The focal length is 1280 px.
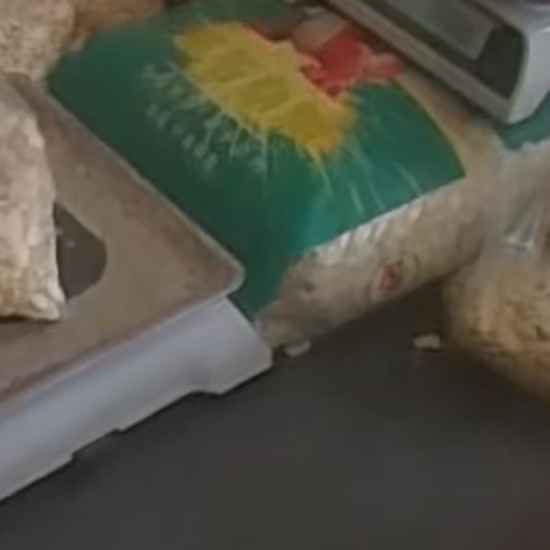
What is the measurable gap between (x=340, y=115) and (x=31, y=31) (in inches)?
12.01

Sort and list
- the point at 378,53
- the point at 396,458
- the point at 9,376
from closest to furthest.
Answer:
the point at 9,376, the point at 396,458, the point at 378,53

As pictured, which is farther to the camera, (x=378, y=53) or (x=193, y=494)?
(x=378, y=53)

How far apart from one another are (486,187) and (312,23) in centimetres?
21.7

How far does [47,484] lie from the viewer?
900 mm

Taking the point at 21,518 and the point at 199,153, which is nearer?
the point at 21,518

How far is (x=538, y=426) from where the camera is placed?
95.9 centimetres

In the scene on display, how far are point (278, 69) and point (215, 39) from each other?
0.067 metres

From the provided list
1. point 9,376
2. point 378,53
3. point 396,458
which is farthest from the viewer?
point 378,53

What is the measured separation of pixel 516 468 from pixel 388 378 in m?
0.125

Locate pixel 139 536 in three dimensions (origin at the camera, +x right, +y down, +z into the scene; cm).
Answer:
(-9.6, 18.7, 91.2)

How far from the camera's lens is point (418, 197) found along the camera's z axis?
1002mm

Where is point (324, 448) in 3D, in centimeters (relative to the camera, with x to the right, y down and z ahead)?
(3.7, 13.1, 96.5)

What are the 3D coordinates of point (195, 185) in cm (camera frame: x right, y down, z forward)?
(-6.3, -7.2, 103.7)

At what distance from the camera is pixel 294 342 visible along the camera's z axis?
1.009m

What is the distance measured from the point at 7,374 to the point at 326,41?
0.412 metres

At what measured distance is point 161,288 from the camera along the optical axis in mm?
921

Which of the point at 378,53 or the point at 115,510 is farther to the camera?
the point at 378,53

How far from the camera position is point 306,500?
940 millimetres

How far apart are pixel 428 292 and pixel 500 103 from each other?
164mm

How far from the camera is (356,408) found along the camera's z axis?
0.988m

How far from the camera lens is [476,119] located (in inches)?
41.40

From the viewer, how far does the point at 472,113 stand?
1.047 metres
